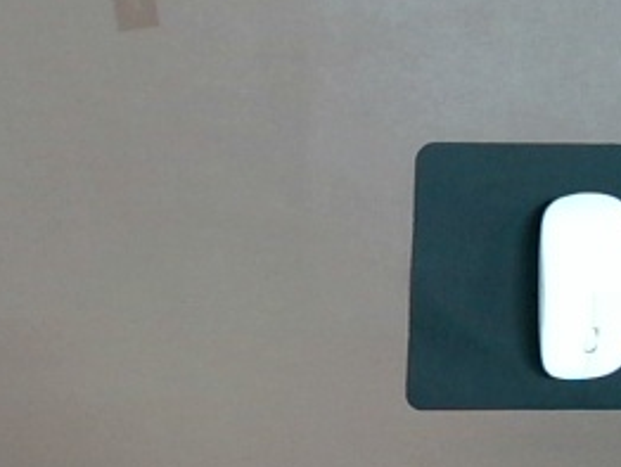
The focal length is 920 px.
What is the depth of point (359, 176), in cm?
54.4
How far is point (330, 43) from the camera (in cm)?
52.9
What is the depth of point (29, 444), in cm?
56.9
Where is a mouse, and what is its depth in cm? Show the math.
Pixel: (589, 233)
Opposite edges: (590, 193), (590, 378)
Size in the image = 378 - 193 = 185 px
Physical size ≈ 11.0 cm
Depth = focal length × physical size / size in the image = 920 × 11.0 / 185 = 54.7 cm
